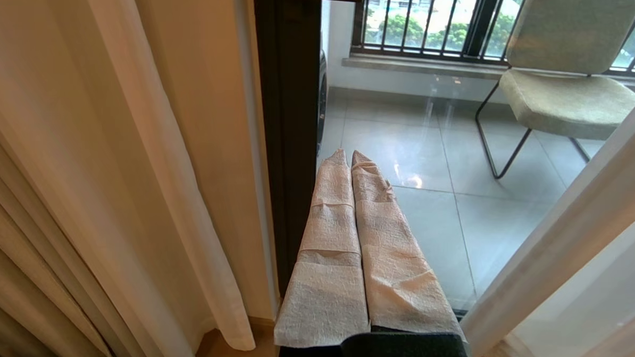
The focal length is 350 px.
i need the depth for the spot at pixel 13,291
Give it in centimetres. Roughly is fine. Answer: About 69 cm
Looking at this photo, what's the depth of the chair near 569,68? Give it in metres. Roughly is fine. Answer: About 1.41 m
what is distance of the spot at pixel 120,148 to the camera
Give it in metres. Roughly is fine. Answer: About 0.59 m
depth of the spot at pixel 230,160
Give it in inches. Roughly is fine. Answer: About 24 in
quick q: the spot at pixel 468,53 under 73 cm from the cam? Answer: No
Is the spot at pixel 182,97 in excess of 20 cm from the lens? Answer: Yes
